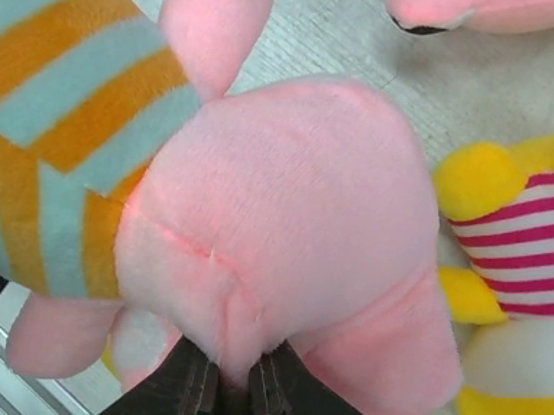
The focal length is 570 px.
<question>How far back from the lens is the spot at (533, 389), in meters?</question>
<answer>Roughly 0.260 meters from the viewpoint.</answer>
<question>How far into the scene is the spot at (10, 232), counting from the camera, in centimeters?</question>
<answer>11.4 centimeters or so.</answer>
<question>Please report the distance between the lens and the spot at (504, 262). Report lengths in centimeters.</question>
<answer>27.2 centimeters, roughly.</answer>
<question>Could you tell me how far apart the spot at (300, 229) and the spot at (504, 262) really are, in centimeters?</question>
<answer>Approximately 18.4 centimeters.</answer>
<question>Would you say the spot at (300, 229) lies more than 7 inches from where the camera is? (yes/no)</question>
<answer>no</answer>
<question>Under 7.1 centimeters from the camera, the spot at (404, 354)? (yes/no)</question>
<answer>no</answer>
